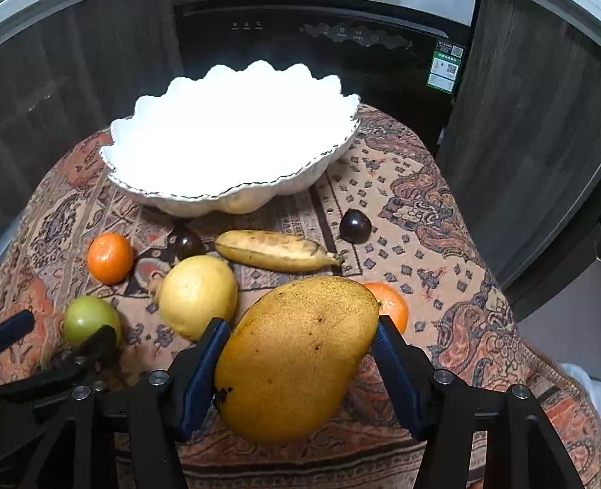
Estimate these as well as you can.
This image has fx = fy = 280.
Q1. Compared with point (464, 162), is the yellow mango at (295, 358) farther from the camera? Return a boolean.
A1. false

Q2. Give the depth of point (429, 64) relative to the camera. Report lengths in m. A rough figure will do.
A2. Roughly 0.35 metres.

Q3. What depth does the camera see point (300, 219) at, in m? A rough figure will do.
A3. 0.26 metres or so.

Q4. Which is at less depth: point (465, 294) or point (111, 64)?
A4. That's point (465, 294).

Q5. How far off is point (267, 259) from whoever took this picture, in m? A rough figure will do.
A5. The camera is 0.21 metres from point (267, 259).

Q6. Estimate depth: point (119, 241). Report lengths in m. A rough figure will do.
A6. 0.21 metres.

